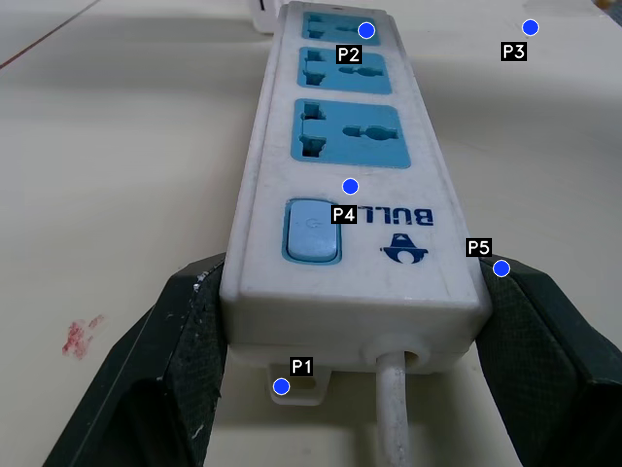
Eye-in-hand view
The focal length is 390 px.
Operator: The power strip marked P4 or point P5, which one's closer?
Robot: point P5
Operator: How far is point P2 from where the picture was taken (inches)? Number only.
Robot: 6.6
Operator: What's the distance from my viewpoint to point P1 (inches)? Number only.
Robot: 3.6
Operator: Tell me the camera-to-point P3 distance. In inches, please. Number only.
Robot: 11.7
